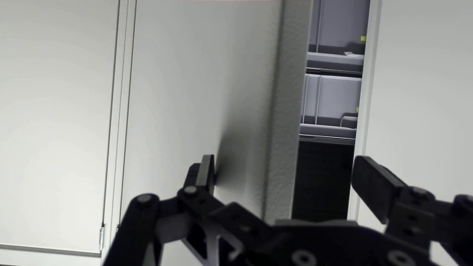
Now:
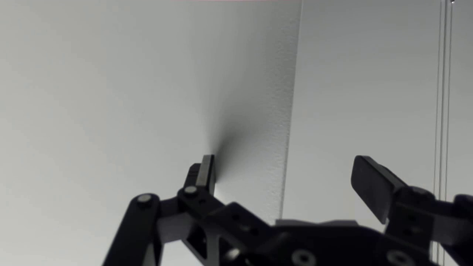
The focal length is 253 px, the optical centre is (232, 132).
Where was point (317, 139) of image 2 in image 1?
[443, 127]
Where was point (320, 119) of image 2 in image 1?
[447, 108]
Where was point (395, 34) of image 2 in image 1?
out of view
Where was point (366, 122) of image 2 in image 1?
out of view
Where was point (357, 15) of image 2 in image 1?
out of view
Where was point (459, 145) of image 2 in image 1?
out of view
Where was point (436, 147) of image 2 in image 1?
out of view
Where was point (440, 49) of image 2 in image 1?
out of view
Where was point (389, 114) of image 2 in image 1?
out of view
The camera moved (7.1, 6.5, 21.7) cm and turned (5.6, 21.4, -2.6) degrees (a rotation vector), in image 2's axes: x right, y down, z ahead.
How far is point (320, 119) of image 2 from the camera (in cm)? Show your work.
In image 1: (447, 108)
Lens distortion: small
Corrected for the turn = (447, 108) rotated by (-5.6, -21.4, 2.6) degrees = (319, 141)
Shift in y = 141 - 119 = 22 px
Pixels from centre = 141 - 132 = 9 px
Depth = (focal length * move down - pixels from centre * move ahead) / shift = (253 * 6.5 - 9 * 21.7) / 22 = (1644.5 - 195.3) / 22 = 1449.2 / 22 = 65.9 cm
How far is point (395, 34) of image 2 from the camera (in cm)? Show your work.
In image 1: out of view, so can't triangulate
Depth by eye ~ 70.4 cm
